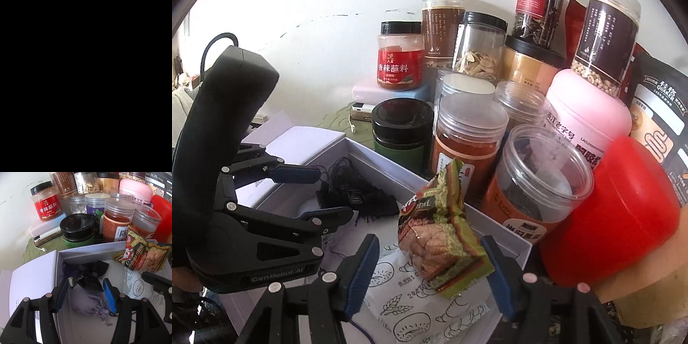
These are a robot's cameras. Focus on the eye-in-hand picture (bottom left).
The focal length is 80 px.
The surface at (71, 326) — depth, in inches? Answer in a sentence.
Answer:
The camera is separated from the surface at (71, 326) by 5 in.
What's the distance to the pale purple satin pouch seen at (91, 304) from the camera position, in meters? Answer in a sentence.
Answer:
From the lens, the pale purple satin pouch seen at (91, 304) is about 0.11 m away.
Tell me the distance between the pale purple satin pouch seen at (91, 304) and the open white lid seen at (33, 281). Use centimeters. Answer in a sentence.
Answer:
The real-world distance between the pale purple satin pouch seen at (91, 304) and the open white lid seen at (33, 281) is approximately 11 cm.
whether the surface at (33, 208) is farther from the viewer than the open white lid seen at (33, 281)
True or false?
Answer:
True
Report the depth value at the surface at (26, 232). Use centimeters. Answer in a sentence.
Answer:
The distance between the lens and the surface at (26, 232) is 23 cm.
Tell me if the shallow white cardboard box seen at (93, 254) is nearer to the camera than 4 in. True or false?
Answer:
False
